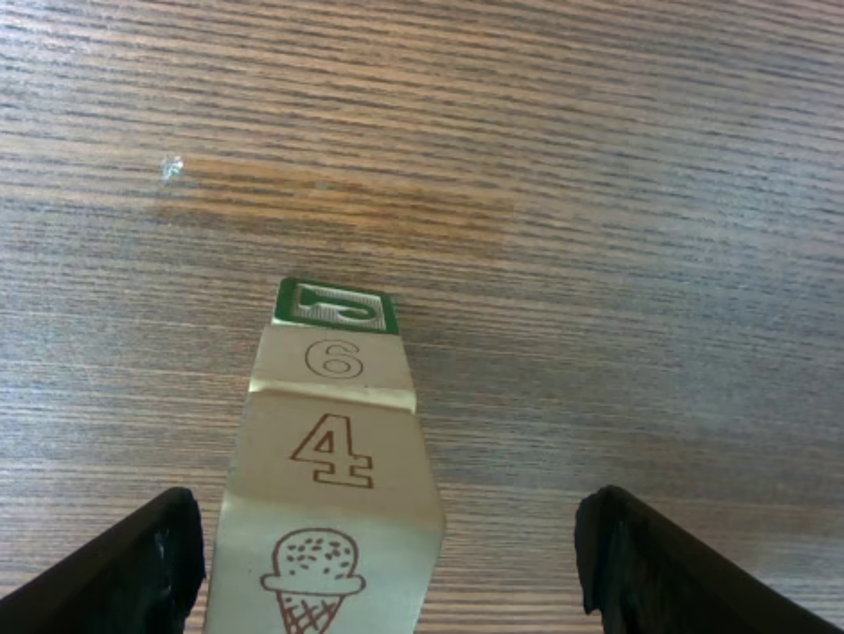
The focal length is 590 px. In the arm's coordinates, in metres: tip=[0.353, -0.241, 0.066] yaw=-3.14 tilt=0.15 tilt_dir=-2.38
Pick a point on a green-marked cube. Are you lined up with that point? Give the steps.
Green-marked cube: pixel (316, 304)
Going straight down, the gripper lands at: (395, 518)
Error right in the image ~ -0.014 m
Error up in the image ~ 0.016 m
Image right, in the arm's axes = (cos(yaw), sin(yaw)) = (cos(-3.14), sin(-3.14)) = (-1.000, -0.002)
Image up, in the arm's axes = (-sin(yaw), cos(yaw)) = (0.002, -1.000)
Move = error right * image right + error up * image up = -0.014 * (-1.000, -0.002) + 0.016 * (0.002, -1.000) = (0.014, -0.016) m
Target = tip + move = (0.353, -0.241) + (0.014, -0.016) = (0.367, -0.257) m
Length of the move = sqrt(0.014**2 + (-0.016)**2) = 0.021 m
Lined up (within 0.02 m)? 0.021 >= 0.02, so no
